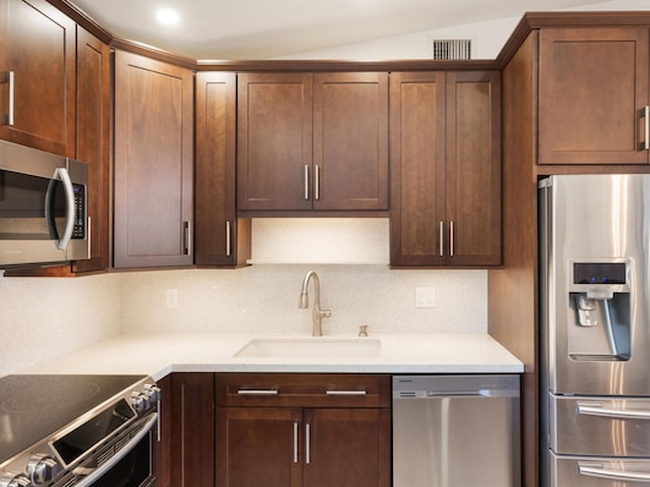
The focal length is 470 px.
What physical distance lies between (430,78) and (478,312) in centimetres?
131

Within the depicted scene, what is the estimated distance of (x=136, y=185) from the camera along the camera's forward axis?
2198 mm

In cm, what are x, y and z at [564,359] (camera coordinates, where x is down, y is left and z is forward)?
(45, -94, 187)

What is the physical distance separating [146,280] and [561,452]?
2.23 meters

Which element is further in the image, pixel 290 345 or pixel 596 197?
pixel 290 345

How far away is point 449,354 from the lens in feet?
7.32

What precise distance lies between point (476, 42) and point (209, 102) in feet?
5.01

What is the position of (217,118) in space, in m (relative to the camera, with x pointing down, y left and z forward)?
(-0.65, 0.56, 2.42)

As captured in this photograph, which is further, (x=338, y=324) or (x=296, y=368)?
(x=338, y=324)

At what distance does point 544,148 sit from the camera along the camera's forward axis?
1.94m

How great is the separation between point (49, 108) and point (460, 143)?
71.8 inches

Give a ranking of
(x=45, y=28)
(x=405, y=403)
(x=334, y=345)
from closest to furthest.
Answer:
(x=45, y=28), (x=405, y=403), (x=334, y=345)

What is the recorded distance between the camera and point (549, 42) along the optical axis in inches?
76.1

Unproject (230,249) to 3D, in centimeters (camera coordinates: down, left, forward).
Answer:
(3, 49, 244)

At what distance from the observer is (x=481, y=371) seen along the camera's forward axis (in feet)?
6.80

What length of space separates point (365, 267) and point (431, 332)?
1.73ft

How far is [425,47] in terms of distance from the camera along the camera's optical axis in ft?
8.79

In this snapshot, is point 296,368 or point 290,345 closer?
point 296,368

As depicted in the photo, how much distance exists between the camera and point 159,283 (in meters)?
2.74

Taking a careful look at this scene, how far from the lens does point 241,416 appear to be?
82.6 inches

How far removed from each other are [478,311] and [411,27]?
1633mm

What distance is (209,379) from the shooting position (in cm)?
209

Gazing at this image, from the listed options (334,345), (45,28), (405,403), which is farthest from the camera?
(334,345)
